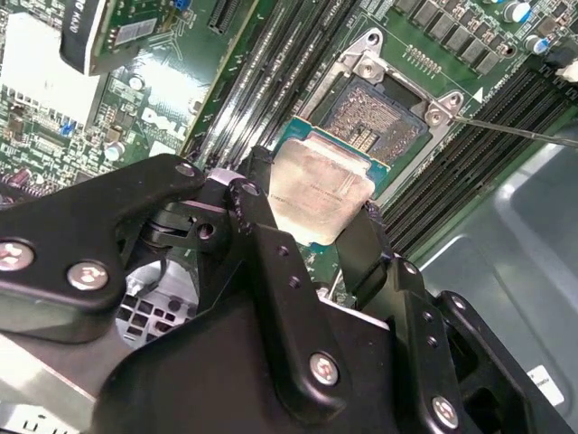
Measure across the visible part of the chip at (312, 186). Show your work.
True size ≈ 4.1 cm
Edges: (271, 163), (357, 212)
Size in pixels = √((357 − 271)² + (212 − 163)²) = 99 px
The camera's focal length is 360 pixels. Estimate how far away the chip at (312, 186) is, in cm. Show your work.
Depth = focal length × true size / size in pixels = 360 × 4.1 / 99 = 14.9 cm
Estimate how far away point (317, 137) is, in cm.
13.5
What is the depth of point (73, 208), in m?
0.07
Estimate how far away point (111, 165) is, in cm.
21.9
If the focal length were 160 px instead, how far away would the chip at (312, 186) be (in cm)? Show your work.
Depth = focal length × true size / size in pixels = 160 × 4.1 / 99 = 6.6 cm
